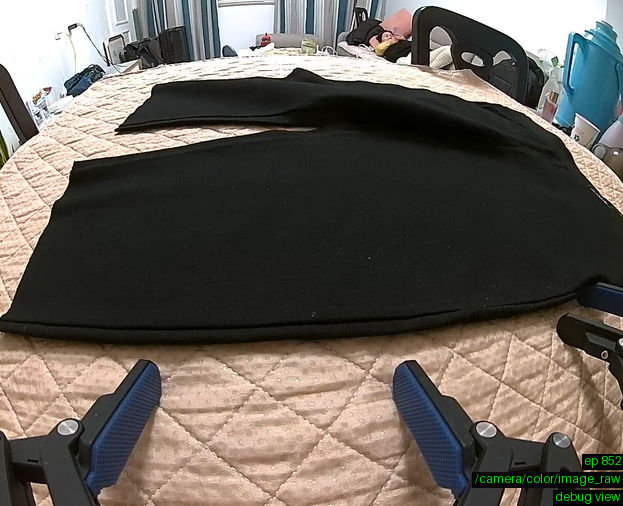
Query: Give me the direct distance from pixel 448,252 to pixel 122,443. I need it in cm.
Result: 17.1
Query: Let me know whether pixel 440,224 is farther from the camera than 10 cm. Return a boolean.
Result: true
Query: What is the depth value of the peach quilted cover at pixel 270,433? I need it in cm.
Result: 9.3
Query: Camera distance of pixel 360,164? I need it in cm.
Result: 21.0
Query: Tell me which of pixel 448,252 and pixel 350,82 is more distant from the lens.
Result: pixel 350,82
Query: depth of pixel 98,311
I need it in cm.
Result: 11.3
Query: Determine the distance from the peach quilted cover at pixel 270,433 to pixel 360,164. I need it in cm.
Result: 17.8
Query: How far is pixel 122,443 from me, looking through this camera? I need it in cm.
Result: 6.5
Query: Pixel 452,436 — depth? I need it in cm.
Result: 6.6
